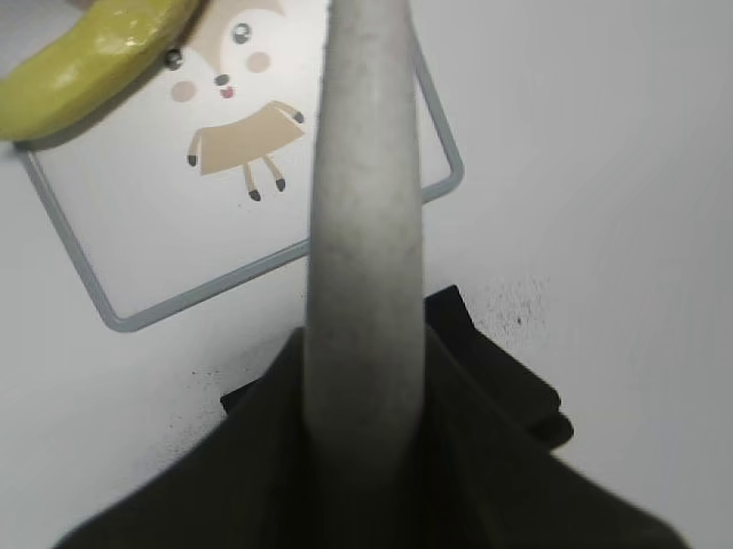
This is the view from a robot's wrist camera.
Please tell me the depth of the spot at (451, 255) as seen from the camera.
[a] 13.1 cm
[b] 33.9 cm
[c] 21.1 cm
[b]
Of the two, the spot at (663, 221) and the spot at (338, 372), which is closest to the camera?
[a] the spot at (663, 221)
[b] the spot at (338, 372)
[b]
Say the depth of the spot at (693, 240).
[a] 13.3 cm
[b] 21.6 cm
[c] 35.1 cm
[c]
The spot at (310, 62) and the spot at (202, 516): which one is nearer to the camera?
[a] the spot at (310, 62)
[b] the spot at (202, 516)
[b]
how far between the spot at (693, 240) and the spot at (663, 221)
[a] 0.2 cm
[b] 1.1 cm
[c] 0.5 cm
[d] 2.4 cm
[d]
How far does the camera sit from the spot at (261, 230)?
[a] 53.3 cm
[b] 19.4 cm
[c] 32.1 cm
[c]
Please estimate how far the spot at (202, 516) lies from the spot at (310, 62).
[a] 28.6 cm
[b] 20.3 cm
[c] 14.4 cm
[a]
